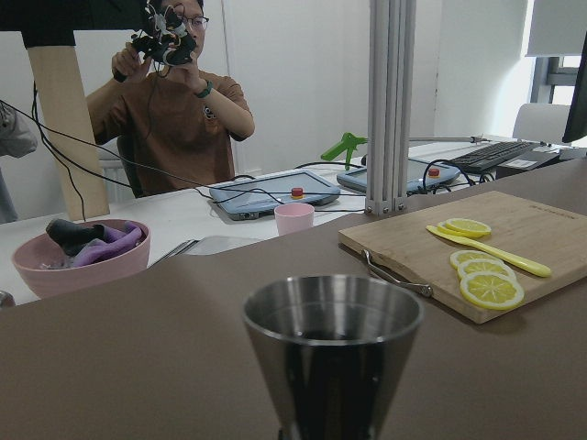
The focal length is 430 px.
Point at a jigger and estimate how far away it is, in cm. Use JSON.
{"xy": [306, 341], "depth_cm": 9.2}
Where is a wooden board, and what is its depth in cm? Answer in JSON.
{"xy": [547, 234], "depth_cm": 55.7}
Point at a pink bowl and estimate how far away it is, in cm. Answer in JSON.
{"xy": [39, 251], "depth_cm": 67.4}
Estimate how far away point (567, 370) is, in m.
0.346
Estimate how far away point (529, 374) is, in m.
0.344
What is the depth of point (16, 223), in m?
1.040
